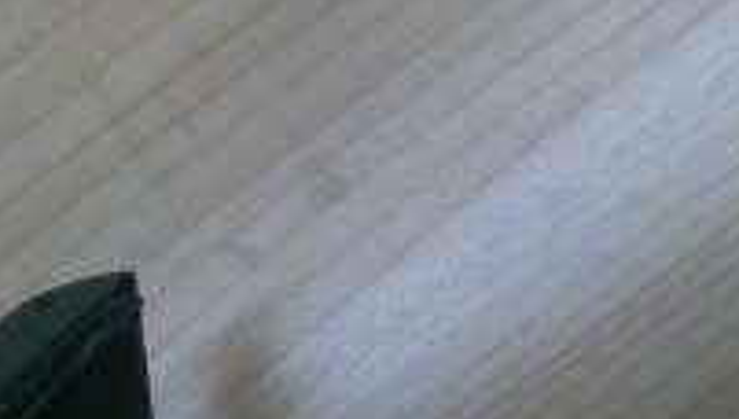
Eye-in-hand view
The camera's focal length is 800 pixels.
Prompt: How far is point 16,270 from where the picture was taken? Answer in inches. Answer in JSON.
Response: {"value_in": 5.3}

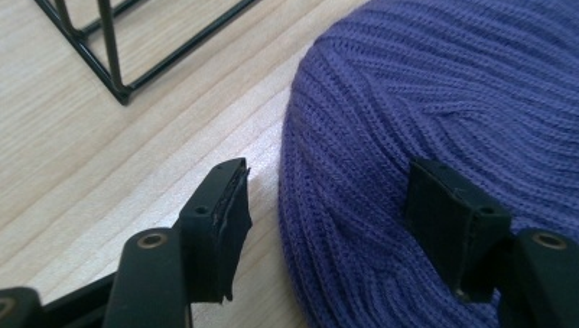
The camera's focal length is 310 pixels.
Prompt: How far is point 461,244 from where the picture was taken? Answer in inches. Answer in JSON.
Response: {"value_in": 2.8}

